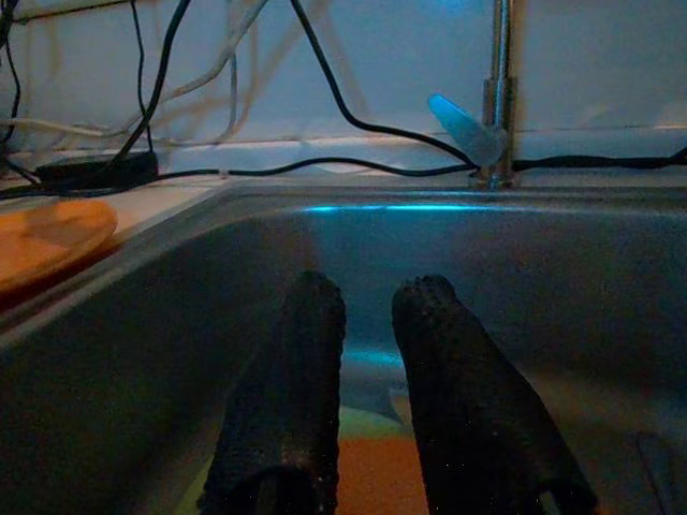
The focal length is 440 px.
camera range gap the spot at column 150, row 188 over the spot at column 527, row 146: 8.9 cm
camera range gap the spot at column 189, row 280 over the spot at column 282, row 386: 27.0 cm
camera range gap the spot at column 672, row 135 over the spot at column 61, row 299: 10.6 cm
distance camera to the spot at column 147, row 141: 52.0 cm
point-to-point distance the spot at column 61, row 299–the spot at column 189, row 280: 9.4 cm
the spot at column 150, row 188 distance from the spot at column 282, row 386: 48.1 cm
